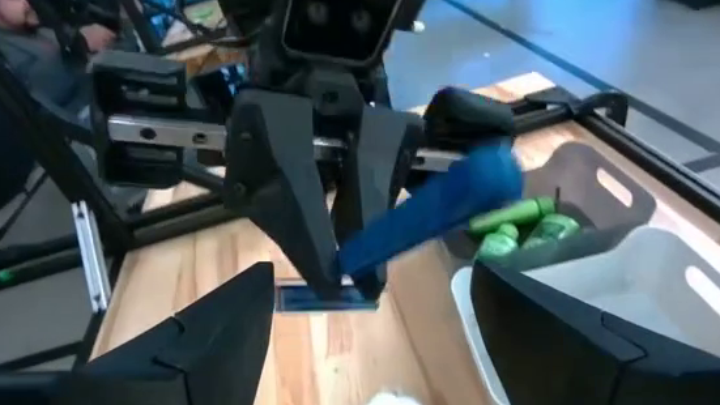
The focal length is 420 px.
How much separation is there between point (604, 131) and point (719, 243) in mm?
230

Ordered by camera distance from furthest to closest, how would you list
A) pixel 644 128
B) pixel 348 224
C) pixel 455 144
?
pixel 644 128 > pixel 455 144 > pixel 348 224

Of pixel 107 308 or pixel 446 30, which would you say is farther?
pixel 446 30

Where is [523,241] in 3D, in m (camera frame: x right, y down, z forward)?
(0.183, 0.043, 0.485)

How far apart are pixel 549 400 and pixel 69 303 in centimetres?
68.3

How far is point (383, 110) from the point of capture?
176 millimetres

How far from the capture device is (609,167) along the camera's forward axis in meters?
0.464

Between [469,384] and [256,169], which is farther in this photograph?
[469,384]

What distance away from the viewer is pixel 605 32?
10.739ft

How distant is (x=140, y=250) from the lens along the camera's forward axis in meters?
0.646

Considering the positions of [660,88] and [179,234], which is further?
[660,88]

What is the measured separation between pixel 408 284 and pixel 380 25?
13.82 inches

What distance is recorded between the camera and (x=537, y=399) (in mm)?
85

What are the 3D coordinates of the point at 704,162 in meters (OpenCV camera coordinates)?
(1.543, -0.177, 1.960)

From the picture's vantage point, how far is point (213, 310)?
0.076 meters

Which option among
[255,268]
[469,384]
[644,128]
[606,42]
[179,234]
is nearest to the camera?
[255,268]

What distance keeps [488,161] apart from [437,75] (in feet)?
10.927

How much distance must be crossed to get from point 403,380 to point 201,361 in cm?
37.1

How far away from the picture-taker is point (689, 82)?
249.3 cm

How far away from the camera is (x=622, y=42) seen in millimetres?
3073

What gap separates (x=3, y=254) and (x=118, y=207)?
0.229 m

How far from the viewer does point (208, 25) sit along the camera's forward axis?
1657mm

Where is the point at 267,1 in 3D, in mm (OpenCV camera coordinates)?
(-48, -102, 217)
